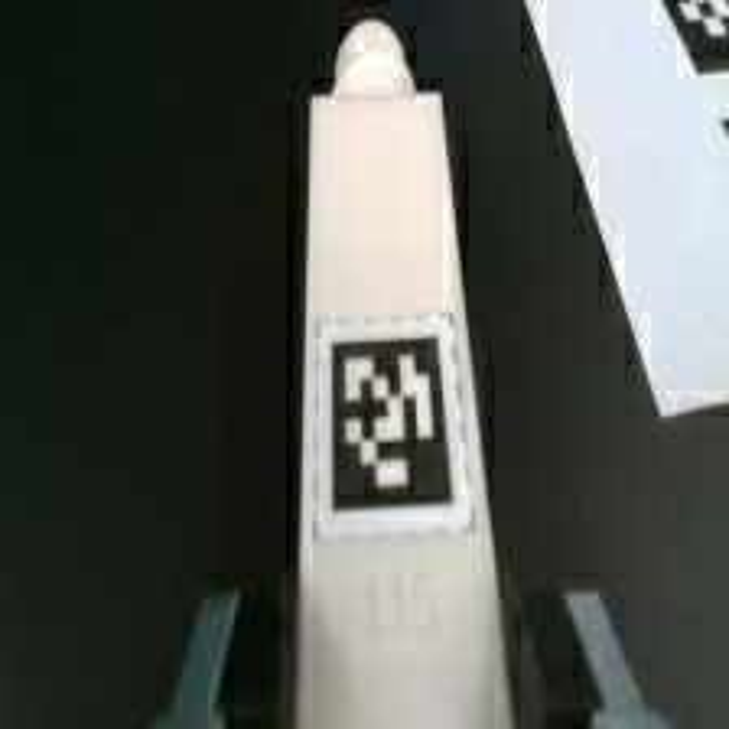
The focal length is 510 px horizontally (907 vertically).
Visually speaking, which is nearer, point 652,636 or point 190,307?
point 652,636

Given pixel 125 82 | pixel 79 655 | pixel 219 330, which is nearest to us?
pixel 79 655

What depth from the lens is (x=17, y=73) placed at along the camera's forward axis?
166 millimetres

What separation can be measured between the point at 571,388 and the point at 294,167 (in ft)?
0.275

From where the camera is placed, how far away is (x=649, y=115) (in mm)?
163

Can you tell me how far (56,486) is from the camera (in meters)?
0.113

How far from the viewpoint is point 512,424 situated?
0.121 meters

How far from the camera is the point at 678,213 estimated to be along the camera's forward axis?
147mm

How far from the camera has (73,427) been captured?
0.390 ft

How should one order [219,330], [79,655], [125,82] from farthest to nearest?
[125,82]
[219,330]
[79,655]

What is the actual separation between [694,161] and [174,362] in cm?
15.3

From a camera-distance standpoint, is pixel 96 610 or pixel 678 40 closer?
pixel 96 610

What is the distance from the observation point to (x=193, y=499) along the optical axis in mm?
113

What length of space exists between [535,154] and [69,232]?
0.133 metres

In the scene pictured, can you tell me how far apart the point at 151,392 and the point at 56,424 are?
0.069ft

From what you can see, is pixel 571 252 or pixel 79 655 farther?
pixel 571 252

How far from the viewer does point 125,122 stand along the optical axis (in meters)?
0.158

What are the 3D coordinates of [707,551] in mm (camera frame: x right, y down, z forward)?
(72, 23, 110)

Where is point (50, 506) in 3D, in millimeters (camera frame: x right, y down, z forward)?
(-69, 18, 112)

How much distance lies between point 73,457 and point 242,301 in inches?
1.70

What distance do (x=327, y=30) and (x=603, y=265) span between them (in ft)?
0.327

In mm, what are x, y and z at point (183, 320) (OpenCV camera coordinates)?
(-47, -5, 131)

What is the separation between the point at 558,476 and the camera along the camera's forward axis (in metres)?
0.116
